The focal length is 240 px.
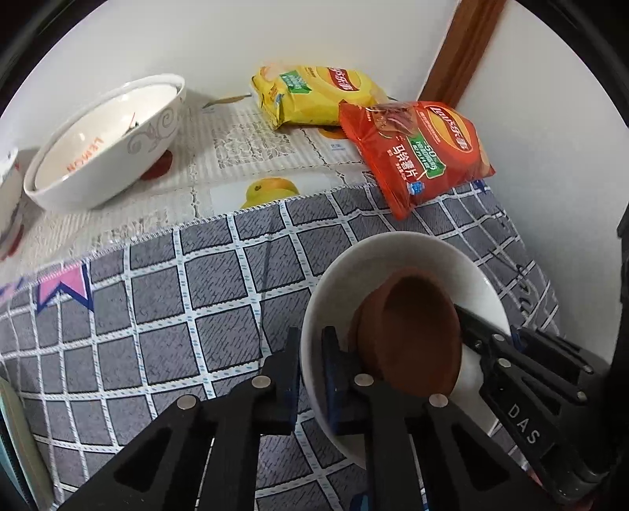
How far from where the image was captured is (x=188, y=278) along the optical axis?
0.143 meters

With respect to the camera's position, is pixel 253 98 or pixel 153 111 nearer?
pixel 153 111

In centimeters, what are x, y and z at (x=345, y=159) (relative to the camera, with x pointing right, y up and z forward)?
(3.5, 11.4, 22.2)

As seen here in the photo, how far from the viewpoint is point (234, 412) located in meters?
0.061

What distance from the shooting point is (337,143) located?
0.763 ft

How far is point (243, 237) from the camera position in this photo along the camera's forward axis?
0.525 feet

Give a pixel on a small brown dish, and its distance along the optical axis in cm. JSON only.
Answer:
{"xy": [417, 334], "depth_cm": 11.5}

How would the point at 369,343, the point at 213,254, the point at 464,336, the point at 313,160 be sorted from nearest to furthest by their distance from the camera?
the point at 369,343 → the point at 464,336 → the point at 213,254 → the point at 313,160

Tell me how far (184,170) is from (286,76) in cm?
14.5

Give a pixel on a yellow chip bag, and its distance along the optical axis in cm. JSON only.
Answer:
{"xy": [311, 94], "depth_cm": 19.7}

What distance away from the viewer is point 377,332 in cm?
8.9

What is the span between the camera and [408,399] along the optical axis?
0.070 metres

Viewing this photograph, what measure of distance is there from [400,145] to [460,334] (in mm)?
147

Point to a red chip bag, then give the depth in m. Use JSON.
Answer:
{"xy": [417, 153], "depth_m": 0.169}

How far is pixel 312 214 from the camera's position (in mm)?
176

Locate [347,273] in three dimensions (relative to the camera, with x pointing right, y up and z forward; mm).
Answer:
(17, 0, 109)

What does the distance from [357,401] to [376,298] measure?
0.139 feet

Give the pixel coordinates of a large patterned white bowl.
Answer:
[106,146]

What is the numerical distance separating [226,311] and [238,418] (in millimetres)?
89

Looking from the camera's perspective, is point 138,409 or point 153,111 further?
point 153,111

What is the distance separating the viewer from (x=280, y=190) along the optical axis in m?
0.179

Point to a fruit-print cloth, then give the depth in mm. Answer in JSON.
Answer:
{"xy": [252, 157], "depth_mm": 204}
